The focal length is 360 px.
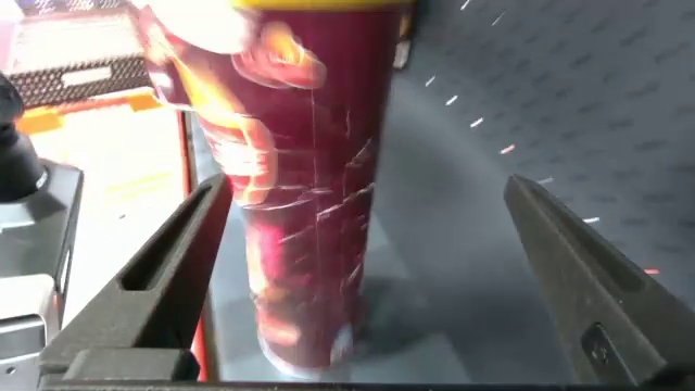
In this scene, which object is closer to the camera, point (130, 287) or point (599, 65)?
point (130, 287)

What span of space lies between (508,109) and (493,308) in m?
0.190

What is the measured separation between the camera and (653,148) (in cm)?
23.7

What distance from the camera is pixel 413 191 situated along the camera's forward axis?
1.132 ft

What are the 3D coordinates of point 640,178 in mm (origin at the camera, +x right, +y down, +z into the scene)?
(207, -12, 249)

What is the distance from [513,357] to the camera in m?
0.236

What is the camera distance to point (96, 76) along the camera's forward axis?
0.648 m

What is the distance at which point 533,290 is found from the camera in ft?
0.898

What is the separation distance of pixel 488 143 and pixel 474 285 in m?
0.164

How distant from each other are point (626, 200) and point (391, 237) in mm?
176

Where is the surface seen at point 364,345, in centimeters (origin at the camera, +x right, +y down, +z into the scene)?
(1.3, 10.4, 24.5)

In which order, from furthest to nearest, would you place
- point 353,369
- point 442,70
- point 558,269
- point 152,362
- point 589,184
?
point 442,70 > point 589,184 > point 353,369 > point 558,269 > point 152,362

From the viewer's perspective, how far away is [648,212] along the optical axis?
248 millimetres

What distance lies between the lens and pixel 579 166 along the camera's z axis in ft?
0.943

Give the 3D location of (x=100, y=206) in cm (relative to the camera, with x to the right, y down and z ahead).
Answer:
(-36.2, 1.7, 52.3)

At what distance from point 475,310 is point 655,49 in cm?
20.8

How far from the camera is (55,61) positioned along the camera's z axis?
2.002ft

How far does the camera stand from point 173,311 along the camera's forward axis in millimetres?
80

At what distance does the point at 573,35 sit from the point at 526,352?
23.7 cm

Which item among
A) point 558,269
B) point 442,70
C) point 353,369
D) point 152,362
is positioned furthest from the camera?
point 442,70

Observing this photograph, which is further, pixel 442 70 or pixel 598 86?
pixel 442 70

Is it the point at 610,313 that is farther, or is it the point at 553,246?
the point at 553,246

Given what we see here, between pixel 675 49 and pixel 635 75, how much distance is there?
2.4 cm
